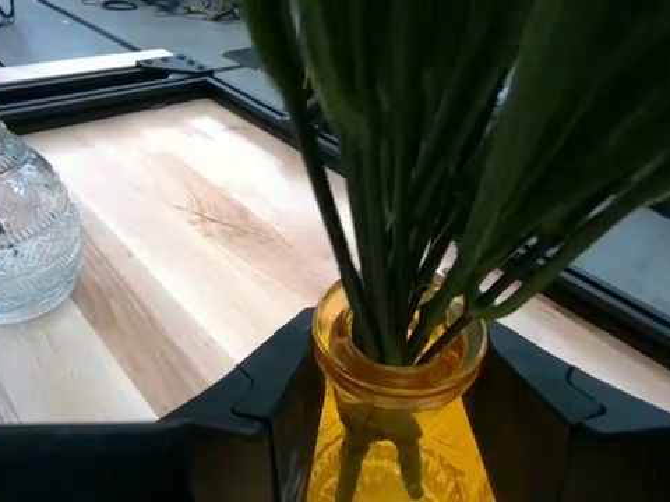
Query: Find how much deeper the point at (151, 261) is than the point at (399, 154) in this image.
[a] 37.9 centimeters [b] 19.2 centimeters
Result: b
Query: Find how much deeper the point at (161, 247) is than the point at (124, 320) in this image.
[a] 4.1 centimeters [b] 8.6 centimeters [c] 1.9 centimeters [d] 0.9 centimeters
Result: a
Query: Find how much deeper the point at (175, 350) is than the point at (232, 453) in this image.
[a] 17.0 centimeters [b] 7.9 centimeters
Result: a
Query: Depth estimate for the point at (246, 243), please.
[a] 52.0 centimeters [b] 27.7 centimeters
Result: b
